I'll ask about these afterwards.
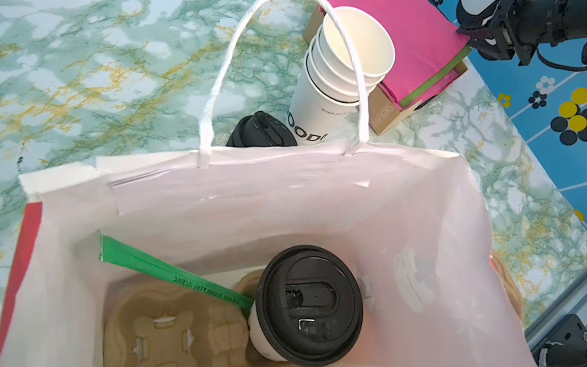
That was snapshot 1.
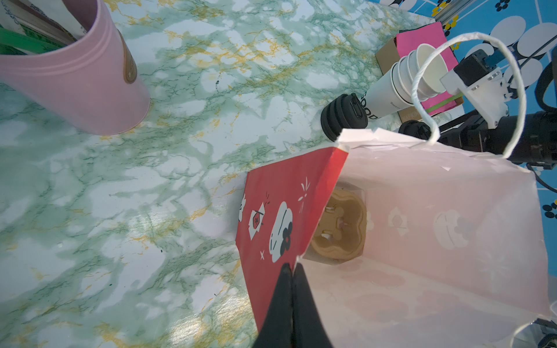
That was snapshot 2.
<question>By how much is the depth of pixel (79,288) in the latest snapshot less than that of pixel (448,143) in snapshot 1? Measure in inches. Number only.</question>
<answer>14.2</answer>
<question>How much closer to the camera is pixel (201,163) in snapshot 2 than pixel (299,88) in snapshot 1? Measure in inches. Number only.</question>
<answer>4.3</answer>
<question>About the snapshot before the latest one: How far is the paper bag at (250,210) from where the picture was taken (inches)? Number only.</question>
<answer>8.7</answer>
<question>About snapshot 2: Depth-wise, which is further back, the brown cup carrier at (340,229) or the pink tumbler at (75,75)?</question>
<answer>brown cup carrier</answer>
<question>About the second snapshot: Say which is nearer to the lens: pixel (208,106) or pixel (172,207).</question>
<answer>pixel (172,207)</answer>
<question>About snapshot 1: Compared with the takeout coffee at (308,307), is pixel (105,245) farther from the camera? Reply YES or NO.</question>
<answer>NO.</answer>
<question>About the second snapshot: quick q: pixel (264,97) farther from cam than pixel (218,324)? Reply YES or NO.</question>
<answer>YES.</answer>
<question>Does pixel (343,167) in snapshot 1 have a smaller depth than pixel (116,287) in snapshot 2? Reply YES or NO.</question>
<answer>YES.</answer>
